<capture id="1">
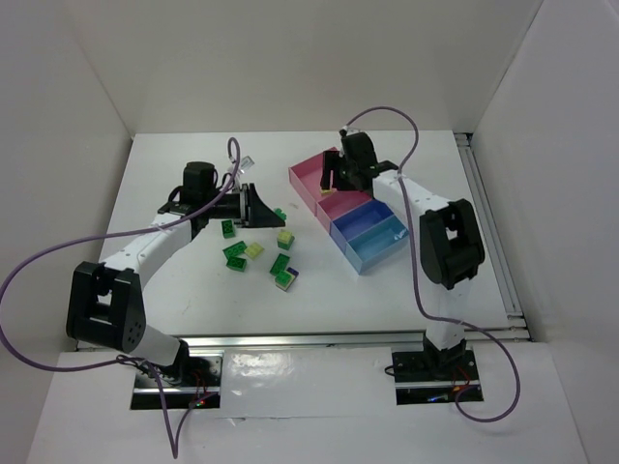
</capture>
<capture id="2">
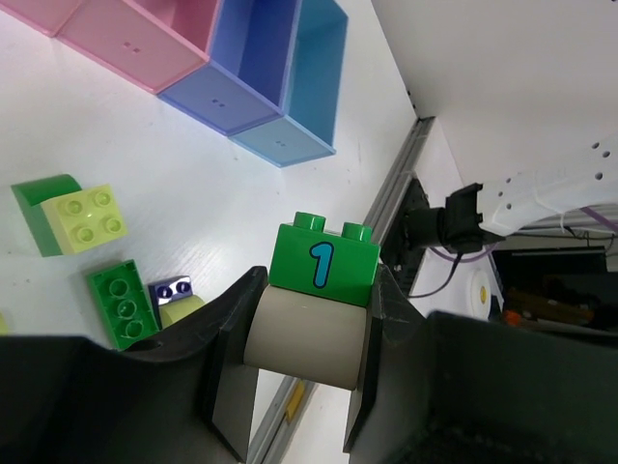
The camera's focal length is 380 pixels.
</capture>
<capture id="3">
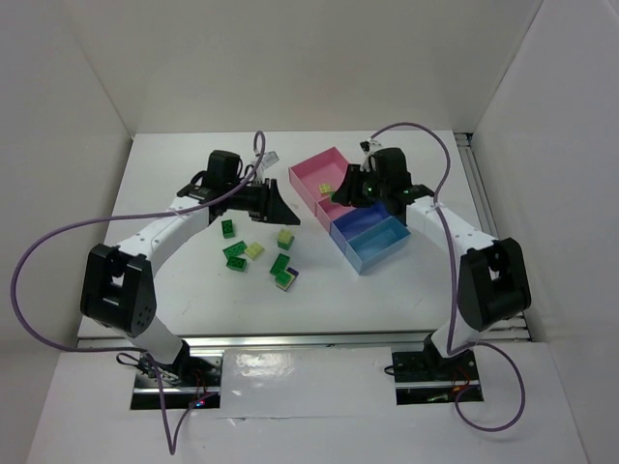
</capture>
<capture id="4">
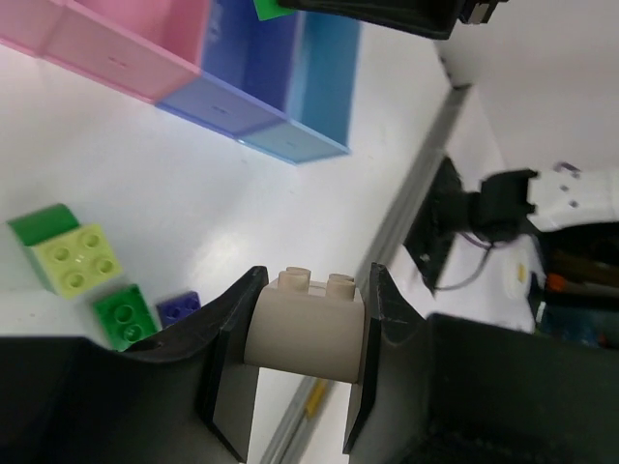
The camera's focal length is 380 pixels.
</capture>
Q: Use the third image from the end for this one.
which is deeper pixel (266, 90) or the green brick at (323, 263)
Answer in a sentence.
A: Checking pixel (266, 90) against the green brick at (323, 263), the farther from the camera turns out to be pixel (266, 90).
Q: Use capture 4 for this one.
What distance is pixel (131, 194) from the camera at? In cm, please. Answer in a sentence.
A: Pixel (131, 194) lies at roughly 27.7 centimeters from the camera.
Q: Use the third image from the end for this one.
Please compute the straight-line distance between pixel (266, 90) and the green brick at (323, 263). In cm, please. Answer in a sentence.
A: Between pixel (266, 90) and the green brick at (323, 263), the distance is 26.0 centimeters.
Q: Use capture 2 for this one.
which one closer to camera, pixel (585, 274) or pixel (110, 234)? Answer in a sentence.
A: Between pixel (585, 274) and pixel (110, 234), the one that comes first in depth is pixel (110, 234).
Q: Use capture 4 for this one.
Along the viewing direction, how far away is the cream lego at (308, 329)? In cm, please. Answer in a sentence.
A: The camera sees the cream lego at (308, 329) at a depth of 10.6 centimeters.
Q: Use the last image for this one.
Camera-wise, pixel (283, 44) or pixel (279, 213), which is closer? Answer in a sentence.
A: From the camera's viewpoint, the closer of pixel (283, 44) and pixel (279, 213) is pixel (283, 44).
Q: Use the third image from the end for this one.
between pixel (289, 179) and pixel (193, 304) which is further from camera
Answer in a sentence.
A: Seen from the camera, of pixel (289, 179) and pixel (193, 304) the further one is pixel (289, 179).
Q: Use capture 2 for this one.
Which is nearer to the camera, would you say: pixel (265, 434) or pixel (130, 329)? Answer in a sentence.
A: Of pixel (265, 434) and pixel (130, 329), the one in front from the camera's view is pixel (130, 329).
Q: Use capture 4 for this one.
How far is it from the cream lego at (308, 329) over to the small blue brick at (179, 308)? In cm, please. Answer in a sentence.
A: From the cream lego at (308, 329) to the small blue brick at (179, 308) it is 21.2 centimeters.
